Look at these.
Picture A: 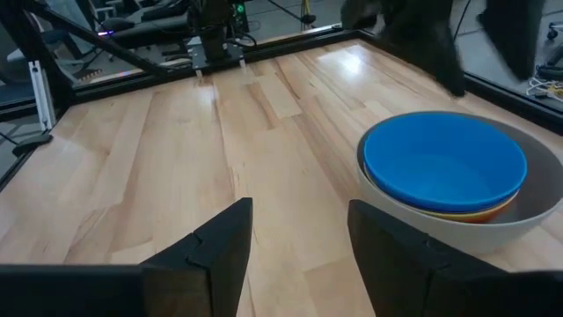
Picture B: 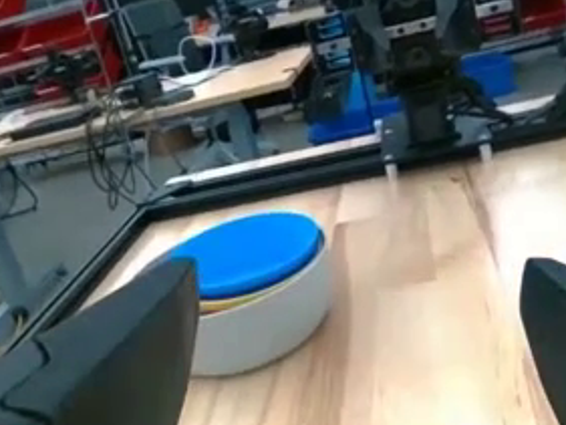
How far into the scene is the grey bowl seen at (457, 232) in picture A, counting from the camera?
0.200 m, roughly.
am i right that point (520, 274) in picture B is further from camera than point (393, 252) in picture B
no
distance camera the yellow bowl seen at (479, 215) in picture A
The depth is 0.200 m.
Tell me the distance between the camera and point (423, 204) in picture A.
Looks like 0.208 m.
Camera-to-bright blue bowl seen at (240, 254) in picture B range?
It's roughly 0.499 m from the lens.
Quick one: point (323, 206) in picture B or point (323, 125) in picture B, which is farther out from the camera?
Point (323, 125) in picture B is the farther one.
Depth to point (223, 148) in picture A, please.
0.417 m from the camera.
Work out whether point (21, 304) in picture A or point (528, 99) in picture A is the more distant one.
Point (528, 99) in picture A is more distant.
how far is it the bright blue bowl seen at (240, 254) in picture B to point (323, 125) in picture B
approx 2.234 m
